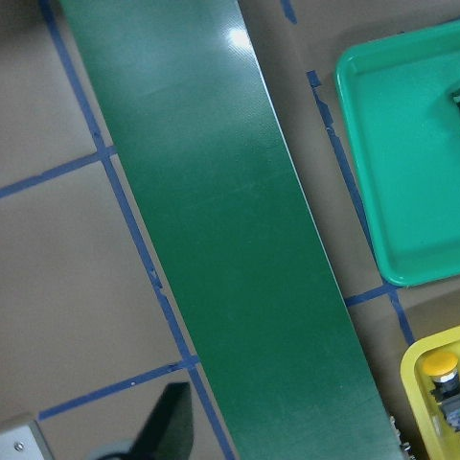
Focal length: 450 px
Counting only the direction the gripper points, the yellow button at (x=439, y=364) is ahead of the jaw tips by 11.8 inches.
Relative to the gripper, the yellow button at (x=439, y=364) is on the right.
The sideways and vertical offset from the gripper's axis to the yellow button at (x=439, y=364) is 5.6 inches to the right and 4.7 inches down.
